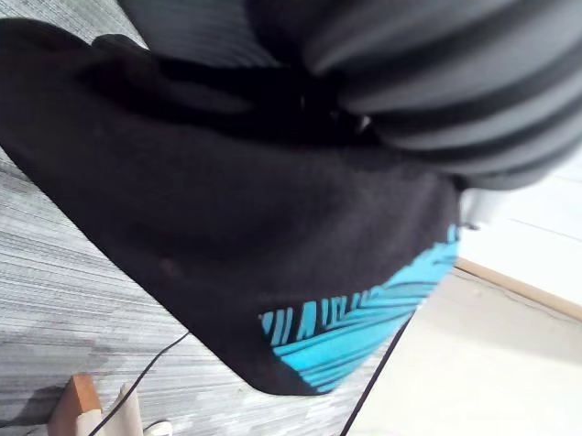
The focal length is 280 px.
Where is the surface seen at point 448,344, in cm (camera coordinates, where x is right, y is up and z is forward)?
(119.8, -96.4, 205.9)

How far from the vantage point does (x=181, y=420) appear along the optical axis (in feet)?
3.400

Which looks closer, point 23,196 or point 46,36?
point 46,36

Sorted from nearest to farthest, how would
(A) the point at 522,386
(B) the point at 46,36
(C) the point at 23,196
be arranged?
(B) the point at 46,36 → (C) the point at 23,196 → (A) the point at 522,386

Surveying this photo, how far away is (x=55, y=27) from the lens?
67 millimetres

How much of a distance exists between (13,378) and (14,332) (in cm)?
12.1

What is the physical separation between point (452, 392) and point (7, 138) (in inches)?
101.75

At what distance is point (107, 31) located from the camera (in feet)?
1.720

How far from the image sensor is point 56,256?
24.17 inches

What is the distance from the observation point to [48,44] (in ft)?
0.205

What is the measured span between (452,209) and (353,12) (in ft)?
0.136

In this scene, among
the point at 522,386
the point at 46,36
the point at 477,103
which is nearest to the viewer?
the point at 477,103

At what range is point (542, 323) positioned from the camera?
71.76 inches

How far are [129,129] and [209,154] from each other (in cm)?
2.5

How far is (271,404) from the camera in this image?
1.494m

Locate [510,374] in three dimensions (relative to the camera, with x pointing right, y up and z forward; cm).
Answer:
(149.3, -106.1, 181.7)

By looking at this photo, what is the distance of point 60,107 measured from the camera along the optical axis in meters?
0.083

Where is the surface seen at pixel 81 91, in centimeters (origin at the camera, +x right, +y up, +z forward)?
(-5.9, 3.6, 8.1)

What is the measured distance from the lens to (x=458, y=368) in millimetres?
1978

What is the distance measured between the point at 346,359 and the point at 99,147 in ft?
0.292

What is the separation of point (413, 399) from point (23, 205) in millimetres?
2514

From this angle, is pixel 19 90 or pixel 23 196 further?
pixel 23 196
